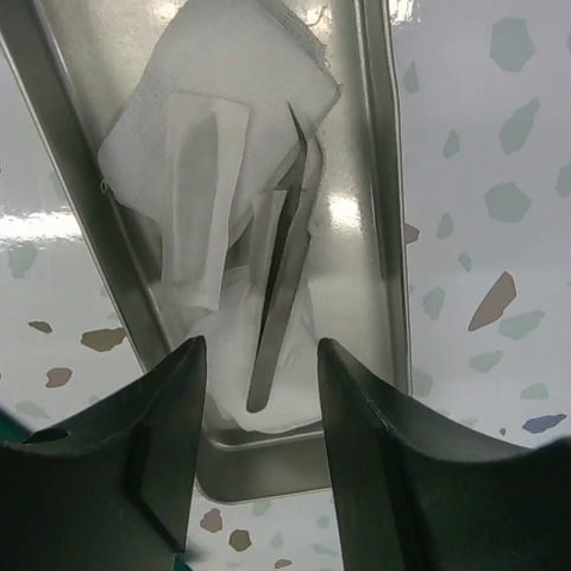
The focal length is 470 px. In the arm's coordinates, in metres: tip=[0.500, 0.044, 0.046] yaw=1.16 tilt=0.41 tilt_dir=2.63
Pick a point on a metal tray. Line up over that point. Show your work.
Metal tray: at (77, 52)
Spot straight below the gripper: (258, 319)
Error right in the picture ≈ -0.051 m
Error up in the picture ≈ 0.085 m
Picture right, in the arm's axes = (cos(yaw), sin(yaw)) = (cos(1.16), sin(1.16)) = (0.399, 0.917)
Picture up, in the arm's axes = (-sin(yaw), cos(yaw)) = (-0.917, 0.399)
Move = error right × picture right + error up × picture up = -0.051 × (0.399, 0.917) + 0.085 × (-0.917, 0.399) = (-0.098, -0.013) m
New position = tip + move = (0.500, 0.044) + (-0.098, -0.013) = (0.402, 0.031) m
Length of the move = √((-0.098)² + (-0.013)²) = 0.099 m
Lined up already (within 0.02 m)? 0.099 ≥ 0.02, so no
